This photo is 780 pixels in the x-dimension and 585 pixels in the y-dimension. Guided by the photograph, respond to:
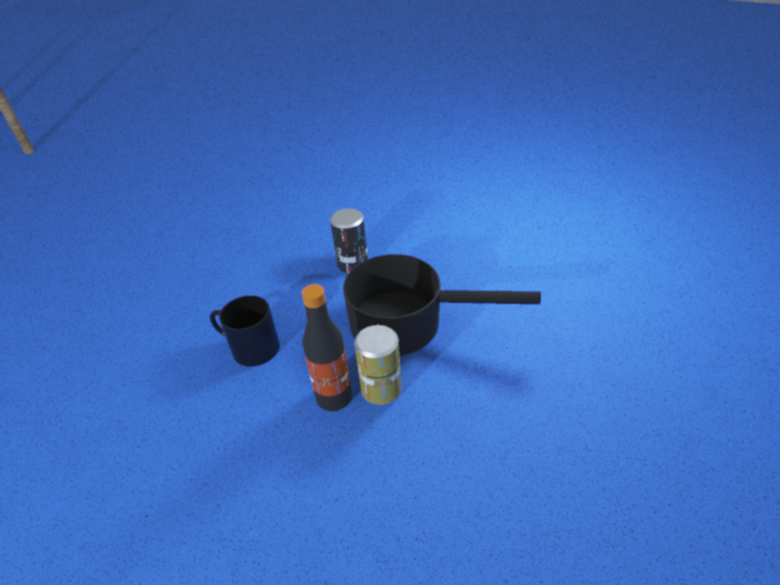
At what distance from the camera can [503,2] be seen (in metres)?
2.514

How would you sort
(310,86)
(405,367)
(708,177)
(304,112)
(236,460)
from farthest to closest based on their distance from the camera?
(310,86), (304,112), (708,177), (405,367), (236,460)

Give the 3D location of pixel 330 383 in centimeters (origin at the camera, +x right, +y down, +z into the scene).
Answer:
(-9.1, 13.8, 82.5)

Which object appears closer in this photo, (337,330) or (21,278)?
(337,330)

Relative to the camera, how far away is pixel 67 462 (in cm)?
82.9

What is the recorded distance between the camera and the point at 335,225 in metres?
1.048

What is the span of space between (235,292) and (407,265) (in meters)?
0.357

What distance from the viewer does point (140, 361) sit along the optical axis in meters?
0.976

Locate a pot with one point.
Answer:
[409,293]

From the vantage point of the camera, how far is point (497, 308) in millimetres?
1024

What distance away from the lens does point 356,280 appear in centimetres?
100.5

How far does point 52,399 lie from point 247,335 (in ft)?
1.159

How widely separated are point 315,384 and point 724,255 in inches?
33.84

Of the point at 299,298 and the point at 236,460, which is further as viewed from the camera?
the point at 299,298

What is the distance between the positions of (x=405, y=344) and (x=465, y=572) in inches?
14.56

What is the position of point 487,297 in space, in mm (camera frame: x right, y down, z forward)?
(160, 9, 893)

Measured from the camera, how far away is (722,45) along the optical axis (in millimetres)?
1959

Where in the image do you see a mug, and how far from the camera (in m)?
(252, 339), 0.910 m

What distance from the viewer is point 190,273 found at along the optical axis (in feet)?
3.790
